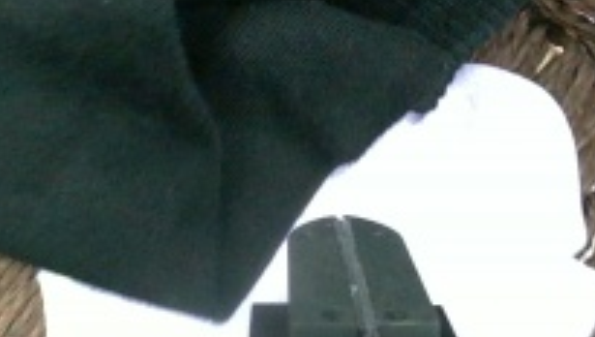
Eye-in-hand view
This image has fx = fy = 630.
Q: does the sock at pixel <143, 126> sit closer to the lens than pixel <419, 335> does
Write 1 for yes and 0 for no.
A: 0
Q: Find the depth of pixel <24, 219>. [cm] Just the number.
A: 12.4
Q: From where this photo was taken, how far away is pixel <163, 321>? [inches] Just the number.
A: 5.2
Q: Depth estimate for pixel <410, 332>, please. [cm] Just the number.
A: 7.9
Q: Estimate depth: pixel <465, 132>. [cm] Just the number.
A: 17.4
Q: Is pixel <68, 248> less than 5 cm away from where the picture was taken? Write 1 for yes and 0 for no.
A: 0
